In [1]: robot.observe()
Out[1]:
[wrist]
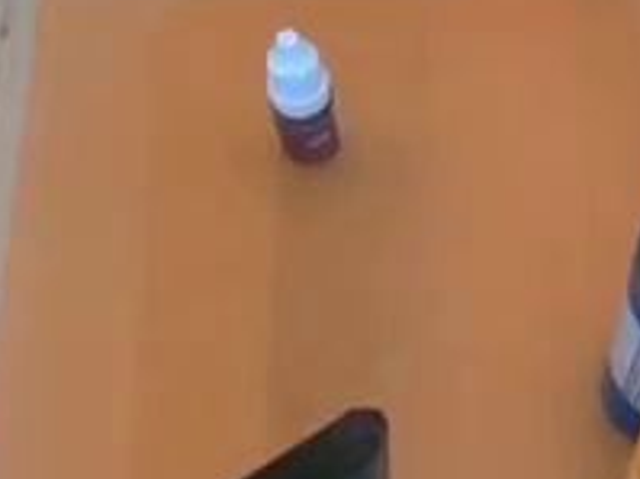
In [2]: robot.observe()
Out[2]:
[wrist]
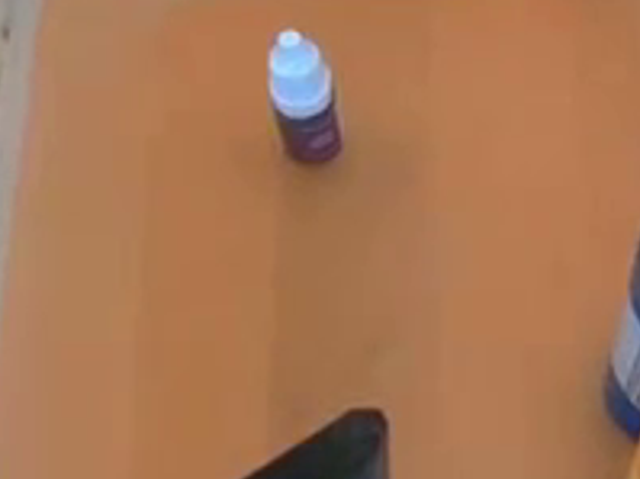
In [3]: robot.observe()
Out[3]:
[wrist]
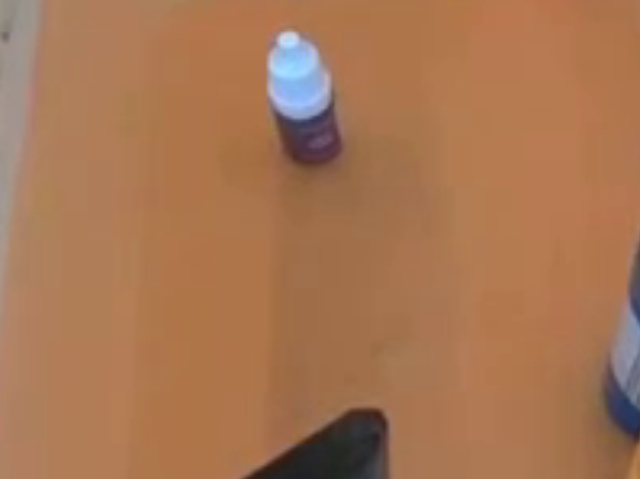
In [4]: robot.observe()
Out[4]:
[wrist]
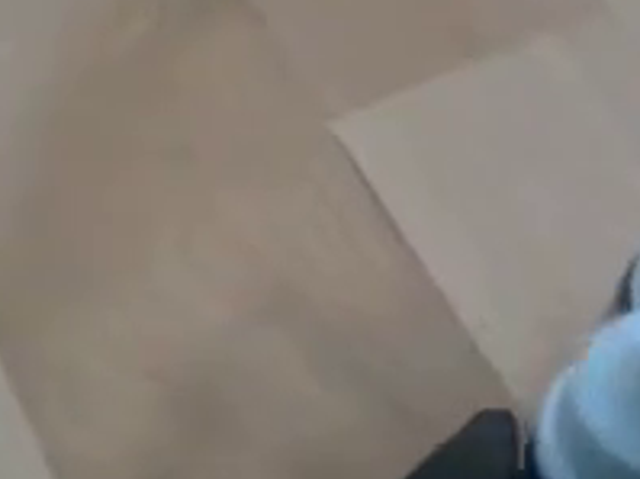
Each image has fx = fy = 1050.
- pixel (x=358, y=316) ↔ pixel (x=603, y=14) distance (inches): 2.5
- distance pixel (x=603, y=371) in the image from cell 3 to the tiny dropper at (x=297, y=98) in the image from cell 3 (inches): 4.6
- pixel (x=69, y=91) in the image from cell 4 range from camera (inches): 5.7
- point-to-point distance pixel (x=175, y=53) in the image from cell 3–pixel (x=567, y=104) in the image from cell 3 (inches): 5.2
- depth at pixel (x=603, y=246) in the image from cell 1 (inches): 12.0
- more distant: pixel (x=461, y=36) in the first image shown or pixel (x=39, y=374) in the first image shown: pixel (x=461, y=36) in the first image shown
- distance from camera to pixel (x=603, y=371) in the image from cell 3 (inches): 11.3
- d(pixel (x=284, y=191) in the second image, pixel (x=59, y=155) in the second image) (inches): 2.7
